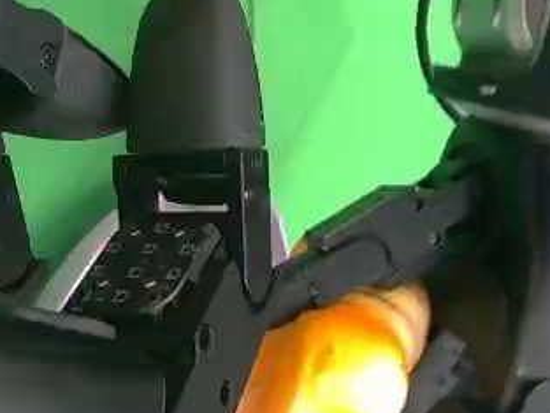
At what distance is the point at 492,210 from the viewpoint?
0.187 m

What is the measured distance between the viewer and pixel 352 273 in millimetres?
164

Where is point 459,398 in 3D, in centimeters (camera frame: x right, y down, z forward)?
(4.9, 5.2, 19.5)

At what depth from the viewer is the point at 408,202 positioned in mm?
177

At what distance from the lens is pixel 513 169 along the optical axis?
0.591 ft

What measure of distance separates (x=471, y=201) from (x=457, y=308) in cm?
2.9

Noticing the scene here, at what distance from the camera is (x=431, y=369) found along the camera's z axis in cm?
19.2

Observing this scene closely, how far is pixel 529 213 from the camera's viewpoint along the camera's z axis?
0.176 metres

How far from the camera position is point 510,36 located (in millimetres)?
182

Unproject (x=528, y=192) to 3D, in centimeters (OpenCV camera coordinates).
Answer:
(6.0, -0.3, 17.6)

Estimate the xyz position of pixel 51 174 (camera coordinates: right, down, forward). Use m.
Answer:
(-0.073, -0.010, 0.219)

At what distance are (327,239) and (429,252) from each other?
0.031 m

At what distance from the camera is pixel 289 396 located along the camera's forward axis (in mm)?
153

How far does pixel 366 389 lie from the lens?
0.509 feet
